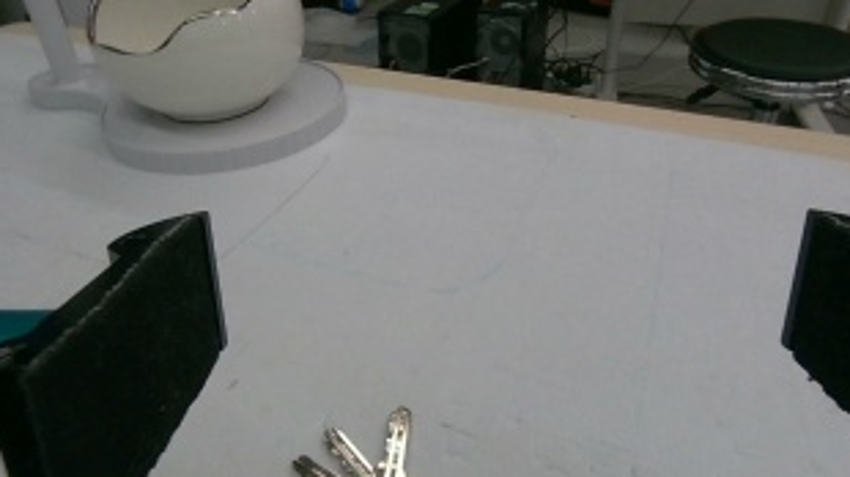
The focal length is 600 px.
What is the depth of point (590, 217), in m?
0.316
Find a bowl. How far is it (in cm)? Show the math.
Position in the image: (193, 26)
Endpoints: (96, 64), (301, 2)
Span in the image = sqrt((301 - 96)^2 + (64 - 2)^2) = 214 px
Physical span ≈ 12.8 cm
Depth = focal length * physical span / span in the image = 600 * 12.8 / 214 = 35.9 cm
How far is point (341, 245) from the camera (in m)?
0.302
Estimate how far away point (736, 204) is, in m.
0.322
